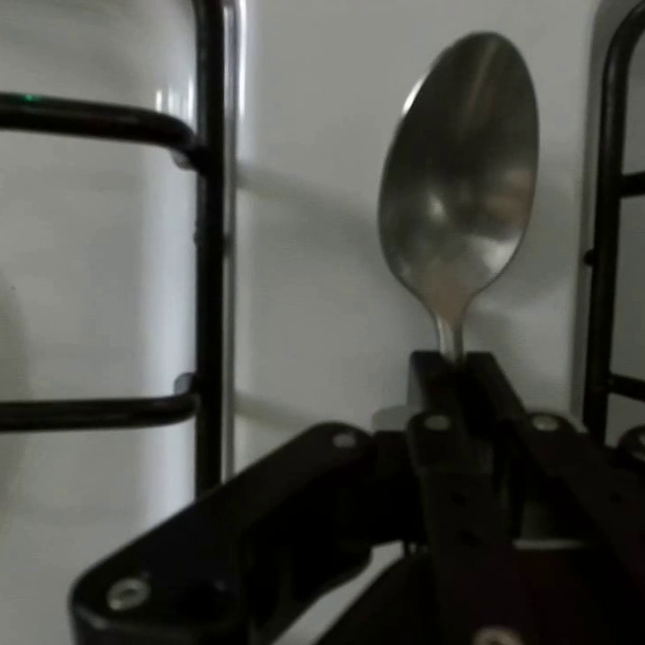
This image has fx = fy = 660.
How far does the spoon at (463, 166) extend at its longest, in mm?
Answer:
My estimate is 64 mm.
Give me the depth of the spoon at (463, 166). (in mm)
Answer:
It's roughly 160 mm from the lens.
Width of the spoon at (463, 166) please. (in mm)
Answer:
About 38 mm.
